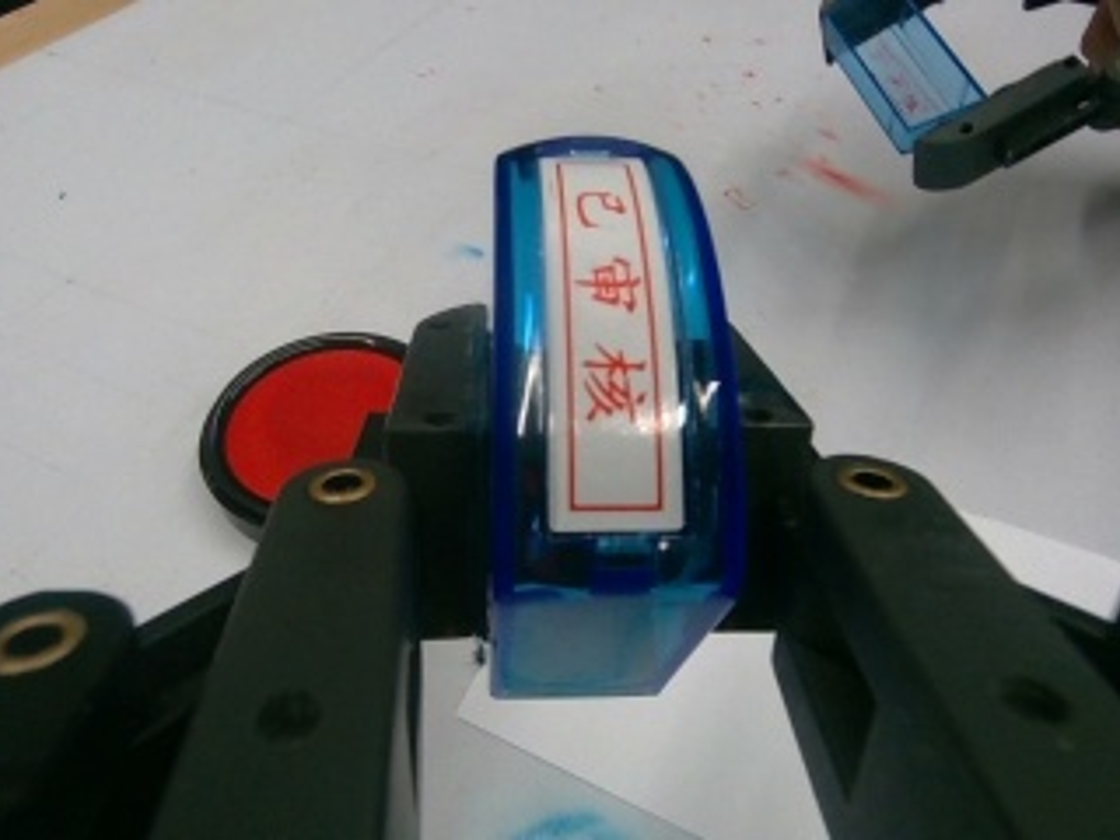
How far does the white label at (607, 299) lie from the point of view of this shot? ~7.9 centimetres
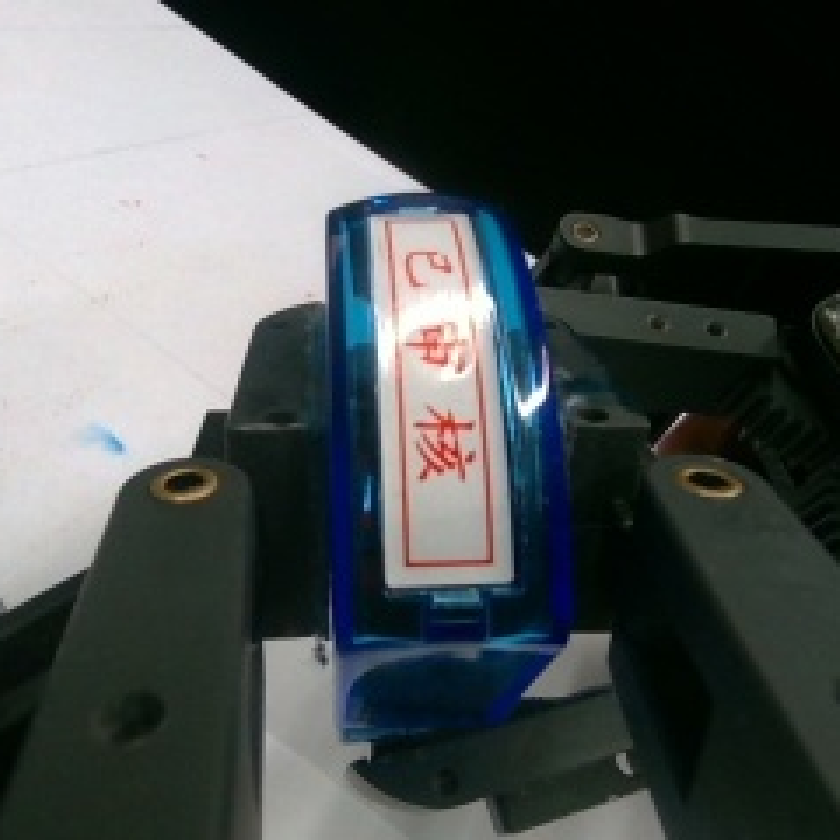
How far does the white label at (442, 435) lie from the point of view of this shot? ~7.9 centimetres
